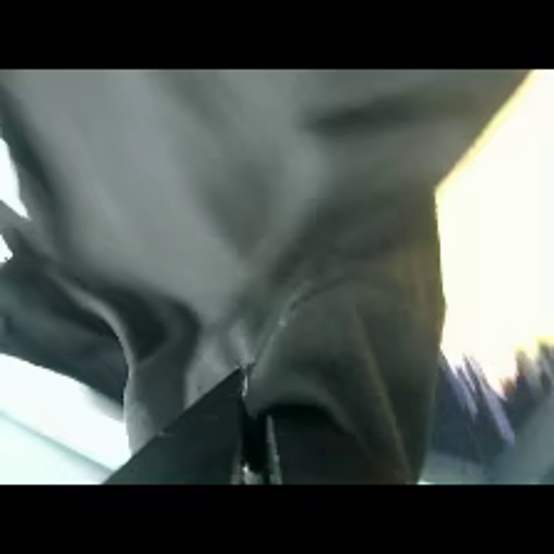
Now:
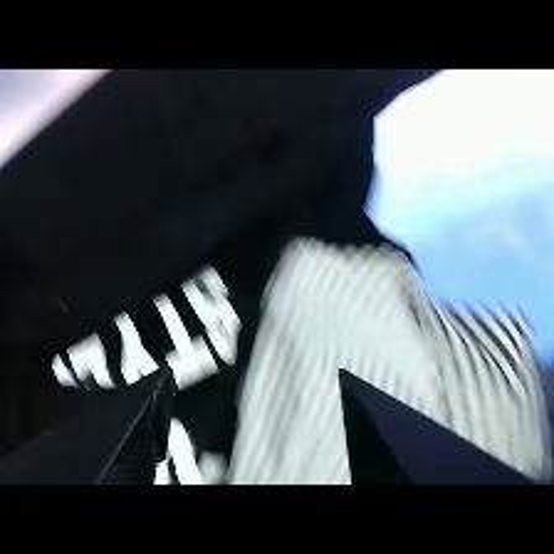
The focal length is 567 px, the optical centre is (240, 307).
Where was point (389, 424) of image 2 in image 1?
on the gripper
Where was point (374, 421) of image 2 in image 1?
on the gripper
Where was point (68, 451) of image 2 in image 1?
on the gripper
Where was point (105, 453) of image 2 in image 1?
on the gripper
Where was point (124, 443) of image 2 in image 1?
on the gripper
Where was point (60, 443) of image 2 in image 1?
on the gripper
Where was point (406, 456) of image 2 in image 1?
on the gripper
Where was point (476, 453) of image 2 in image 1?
on the gripper
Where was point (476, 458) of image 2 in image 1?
on the gripper
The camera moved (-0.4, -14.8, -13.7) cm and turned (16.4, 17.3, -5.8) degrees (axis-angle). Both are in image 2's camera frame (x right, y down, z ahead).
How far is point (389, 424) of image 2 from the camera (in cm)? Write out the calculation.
Match in image 1: it moves with the camera, so can't triangulate
Depth by eye ≈ 15.4 cm
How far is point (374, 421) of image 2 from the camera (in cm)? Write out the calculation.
Match in image 1: it moves with the camera, so can't triangulate
Depth by eye ≈ 16.0 cm
